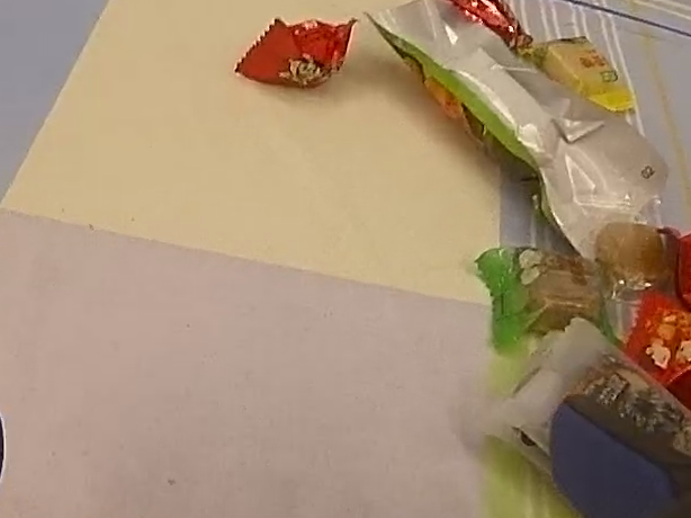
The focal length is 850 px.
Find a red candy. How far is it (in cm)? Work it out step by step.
Location: (302, 52)
Endpoints: (245, 54), (346, 54)
Span in pixels = 346 - 245 = 101 px
Actual span ~ 3.3 cm
Depth = focal length * actual span / span in pixels = 850 * 3.3 / 101 = 27.8 cm
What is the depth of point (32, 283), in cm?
21.6
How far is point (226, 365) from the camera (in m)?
0.21
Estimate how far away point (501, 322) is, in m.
0.23
